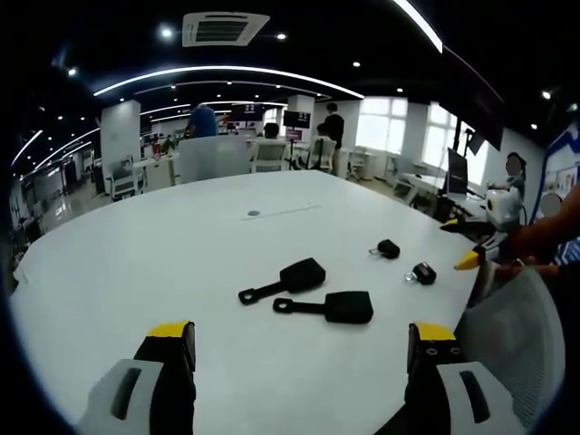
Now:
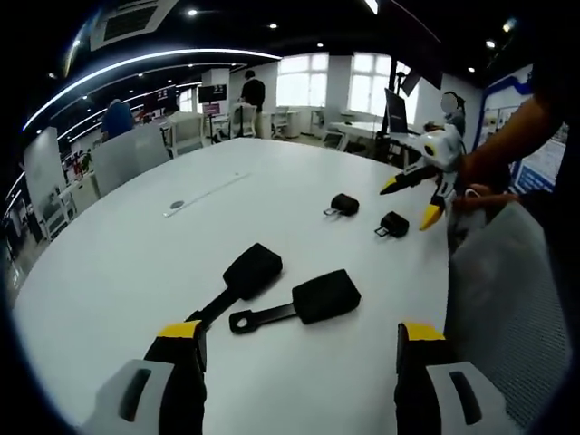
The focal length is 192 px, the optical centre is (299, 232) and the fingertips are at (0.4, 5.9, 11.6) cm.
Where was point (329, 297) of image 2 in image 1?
[350, 308]
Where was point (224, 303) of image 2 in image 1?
[274, 289]
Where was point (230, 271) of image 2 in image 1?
[286, 270]
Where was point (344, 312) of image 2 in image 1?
[359, 322]
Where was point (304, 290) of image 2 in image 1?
[334, 297]
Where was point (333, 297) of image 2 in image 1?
[353, 308]
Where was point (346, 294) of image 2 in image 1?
[363, 309]
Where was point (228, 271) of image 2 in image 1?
[284, 270]
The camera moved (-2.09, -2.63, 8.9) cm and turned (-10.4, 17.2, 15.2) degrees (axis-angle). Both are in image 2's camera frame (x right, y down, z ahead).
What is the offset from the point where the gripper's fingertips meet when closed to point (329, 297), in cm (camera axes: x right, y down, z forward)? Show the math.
Match in image 1: (350, 308)
Lens distortion: small
Without the rotation = (350, 308) rotated by (10.4, -17.2, -15.2) degrees = (303, 261)
Parallax in y = 261 - 297 = -36 px
Pixels from centre = 261 - 232 = 29 px
Depth = (focal length * move down - pixels from centre * move ahead) / parallax = (192 * (-2.63) - 29 * 8.9) / (-36) = (-504.96 - 258.1) / (-36) = -763.06 / (-36) = 21.2 cm
Right of the camera ≈ 3.4 cm
Down from the camera ≈ 7.5 cm
From the fingertips = (right, down, depth) - fingertips = (3.4, 7.5, 21.2) - (0.4, 5.9, 11.6) = (3.0, 1.6, 9.6) cm
Would closing now pinch that exact spot? no
